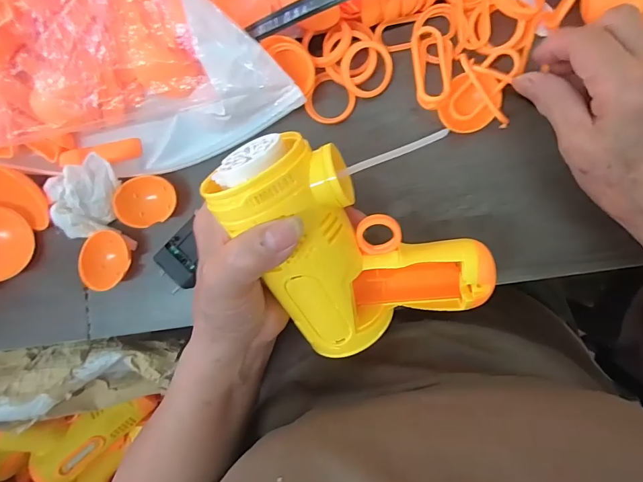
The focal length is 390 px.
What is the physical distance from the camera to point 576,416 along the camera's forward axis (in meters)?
0.18

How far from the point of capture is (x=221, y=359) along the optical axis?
0.760ft

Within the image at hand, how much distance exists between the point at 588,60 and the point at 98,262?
1.090 feet

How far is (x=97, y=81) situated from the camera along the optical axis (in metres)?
0.24

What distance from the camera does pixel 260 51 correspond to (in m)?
0.24

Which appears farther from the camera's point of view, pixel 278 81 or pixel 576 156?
pixel 278 81

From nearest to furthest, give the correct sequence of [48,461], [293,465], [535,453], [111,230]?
[535,453] → [293,465] → [111,230] → [48,461]

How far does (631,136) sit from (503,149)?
85 millimetres

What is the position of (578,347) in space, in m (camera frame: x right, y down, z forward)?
(0.217, 0.089, 0.318)

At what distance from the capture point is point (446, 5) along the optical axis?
244 mm

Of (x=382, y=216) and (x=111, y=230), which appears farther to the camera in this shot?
(x=111, y=230)

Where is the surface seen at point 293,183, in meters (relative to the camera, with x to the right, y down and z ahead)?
(-0.012, -0.027, 0.182)

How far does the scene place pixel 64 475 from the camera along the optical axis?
49.4 centimetres

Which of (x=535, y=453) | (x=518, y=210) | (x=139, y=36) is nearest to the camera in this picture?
(x=535, y=453)

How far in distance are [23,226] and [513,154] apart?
0.36 m

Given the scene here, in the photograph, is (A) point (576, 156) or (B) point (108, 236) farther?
(B) point (108, 236)

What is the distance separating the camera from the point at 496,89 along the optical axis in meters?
0.24

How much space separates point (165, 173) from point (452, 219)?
0.21 meters

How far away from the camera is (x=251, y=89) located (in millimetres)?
249

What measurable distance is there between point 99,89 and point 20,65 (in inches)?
2.05

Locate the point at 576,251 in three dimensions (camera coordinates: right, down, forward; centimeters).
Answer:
(17.2, 0.7, 25.3)

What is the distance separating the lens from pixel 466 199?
0.26 m

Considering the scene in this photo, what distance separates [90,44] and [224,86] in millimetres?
78
